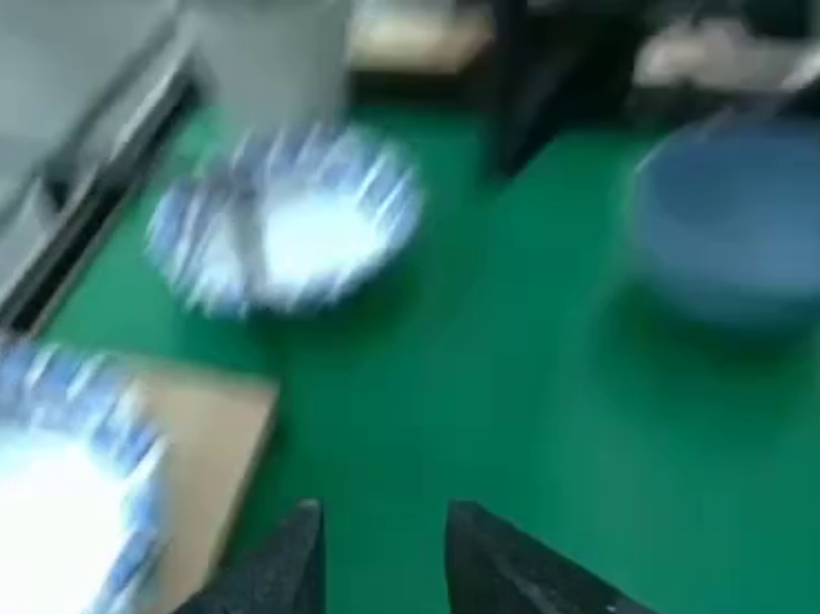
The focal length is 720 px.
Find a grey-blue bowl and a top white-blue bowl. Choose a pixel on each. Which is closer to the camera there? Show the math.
Grey-blue bowl: pixel (774, 213), depth: about 45.8 cm
Top white-blue bowl: pixel (337, 196), depth: about 54.3 cm
Depths: 45.8 < 54.3
Closer: grey-blue bowl
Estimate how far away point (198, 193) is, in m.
0.53
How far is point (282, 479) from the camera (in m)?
0.41
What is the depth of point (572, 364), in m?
0.44
